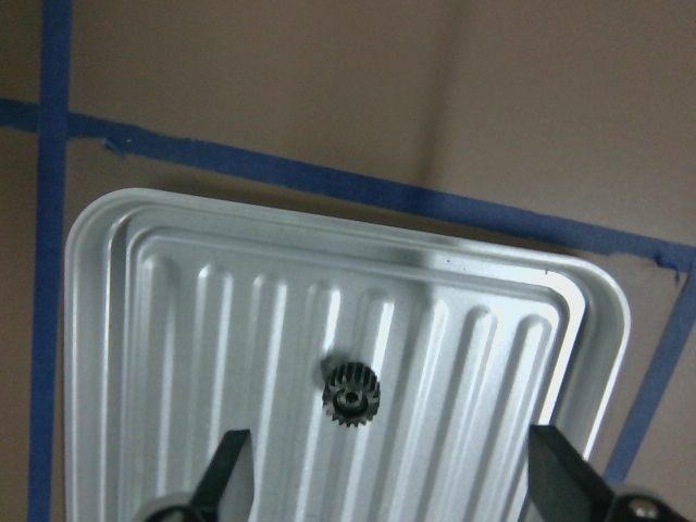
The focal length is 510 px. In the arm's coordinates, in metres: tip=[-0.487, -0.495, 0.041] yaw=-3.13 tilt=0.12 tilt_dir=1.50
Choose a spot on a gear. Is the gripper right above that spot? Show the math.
Gear: pixel (351, 390)
Going straight down, the gripper lands at: (382, 392)
Error right in the picture ≈ -0.012 m
Error up in the picture ≈ 0.001 m
Picture right, in the arm's axes = (cos(yaw), sin(yaw)) = (cos(-3.13), sin(-3.13)) = (-1.000, -0.012)
Picture up, in the arm's axes = (-sin(yaw), cos(yaw)) = (0.012, -1.000)
Move = error right × picture right + error up × picture up = -0.012 × (-1.000, -0.012) + 0.001 × (0.012, -1.000) = (0.012, -0.001) m
Goal = tip + move = (-0.487, -0.495) + (0.012, -0.001) = (-0.475, -0.496) m
Distance to move = √(0.012² + (-0.001)²) = 0.012 m
Lined up (within 0.02 m)? 0.012 < 0.02, so yes
